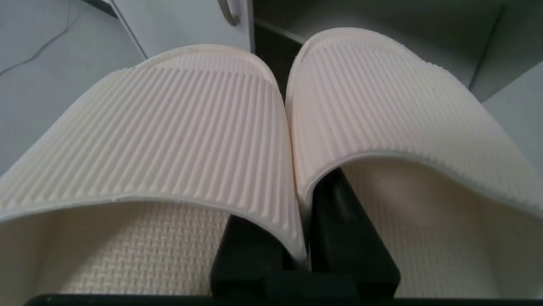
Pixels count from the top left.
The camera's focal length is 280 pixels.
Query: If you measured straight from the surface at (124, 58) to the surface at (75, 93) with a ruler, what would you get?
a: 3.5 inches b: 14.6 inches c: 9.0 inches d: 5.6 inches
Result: c
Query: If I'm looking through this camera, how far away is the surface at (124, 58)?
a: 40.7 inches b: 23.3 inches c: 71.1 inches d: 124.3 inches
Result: a
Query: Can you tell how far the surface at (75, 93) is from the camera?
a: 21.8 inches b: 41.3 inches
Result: b
